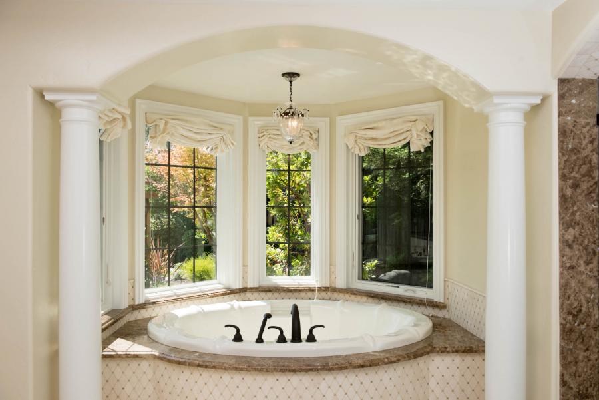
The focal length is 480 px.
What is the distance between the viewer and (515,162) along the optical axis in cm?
242

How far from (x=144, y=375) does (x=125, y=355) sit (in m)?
0.17

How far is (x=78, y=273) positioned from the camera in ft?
7.64

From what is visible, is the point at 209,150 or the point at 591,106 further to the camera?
the point at 209,150

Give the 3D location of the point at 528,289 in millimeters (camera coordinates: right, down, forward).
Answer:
(1205, 470, 2551)

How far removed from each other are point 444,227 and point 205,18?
2.50 metres

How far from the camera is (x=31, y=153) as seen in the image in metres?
2.29

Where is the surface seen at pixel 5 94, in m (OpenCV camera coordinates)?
(-1.40, -0.50, 2.30)

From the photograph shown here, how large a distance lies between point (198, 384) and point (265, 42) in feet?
6.26

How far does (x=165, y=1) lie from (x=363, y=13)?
37.7 inches

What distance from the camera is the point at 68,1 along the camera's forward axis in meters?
2.32

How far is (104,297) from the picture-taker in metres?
3.63

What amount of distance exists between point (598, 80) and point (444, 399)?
203 centimetres

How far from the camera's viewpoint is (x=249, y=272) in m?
4.57

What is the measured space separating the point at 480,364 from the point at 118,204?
2.78 metres

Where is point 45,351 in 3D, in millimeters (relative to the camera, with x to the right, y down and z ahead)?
(-1251, 745, 2385)

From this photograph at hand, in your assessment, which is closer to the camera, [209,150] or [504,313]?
[504,313]

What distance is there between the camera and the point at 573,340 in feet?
7.85

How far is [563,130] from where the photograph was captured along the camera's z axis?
2.40 m

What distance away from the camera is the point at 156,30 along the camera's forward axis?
2348 mm

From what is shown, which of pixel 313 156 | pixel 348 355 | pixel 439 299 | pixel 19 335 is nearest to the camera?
pixel 19 335

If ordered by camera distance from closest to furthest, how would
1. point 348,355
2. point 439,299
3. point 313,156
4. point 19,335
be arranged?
point 19,335 → point 348,355 → point 439,299 → point 313,156
